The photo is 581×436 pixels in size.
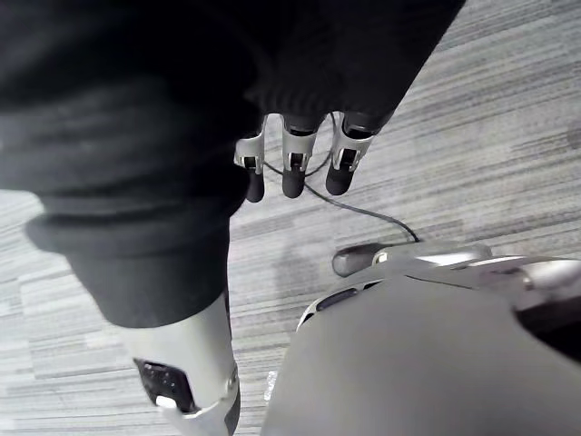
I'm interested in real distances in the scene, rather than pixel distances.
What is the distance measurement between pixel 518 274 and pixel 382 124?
0.270ft

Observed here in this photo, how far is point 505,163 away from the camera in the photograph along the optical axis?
0.487 metres

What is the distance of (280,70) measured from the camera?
66mm

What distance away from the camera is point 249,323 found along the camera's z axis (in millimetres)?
615

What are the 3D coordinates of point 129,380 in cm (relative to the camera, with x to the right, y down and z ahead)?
(-38.8, 38.6, 70.1)

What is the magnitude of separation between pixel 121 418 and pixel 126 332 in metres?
0.871

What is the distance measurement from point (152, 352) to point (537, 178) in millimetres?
631

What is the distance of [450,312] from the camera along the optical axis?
0.103 meters

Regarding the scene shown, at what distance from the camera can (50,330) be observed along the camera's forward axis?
788 millimetres

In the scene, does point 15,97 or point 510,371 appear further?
point 510,371

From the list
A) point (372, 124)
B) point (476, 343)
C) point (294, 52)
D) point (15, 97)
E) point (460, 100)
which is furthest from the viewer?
point (460, 100)

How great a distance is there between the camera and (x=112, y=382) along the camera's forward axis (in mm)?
717

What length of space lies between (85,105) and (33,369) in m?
1.130

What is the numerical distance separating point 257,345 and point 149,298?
1.958 ft

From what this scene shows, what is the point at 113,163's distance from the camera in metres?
0.046

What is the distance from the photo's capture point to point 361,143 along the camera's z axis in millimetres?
142

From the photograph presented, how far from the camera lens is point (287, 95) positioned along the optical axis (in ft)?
0.246

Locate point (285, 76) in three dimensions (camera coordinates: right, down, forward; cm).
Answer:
(0.1, -3.7, 6.8)

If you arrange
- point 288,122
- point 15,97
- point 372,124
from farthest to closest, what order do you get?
point 288,122
point 372,124
point 15,97

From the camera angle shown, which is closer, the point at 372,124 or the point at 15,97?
the point at 15,97

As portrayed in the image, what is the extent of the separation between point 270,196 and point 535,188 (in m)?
0.485

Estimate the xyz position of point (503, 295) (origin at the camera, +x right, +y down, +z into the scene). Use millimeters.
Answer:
(81, 25, 100)

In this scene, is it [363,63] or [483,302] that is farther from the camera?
[483,302]
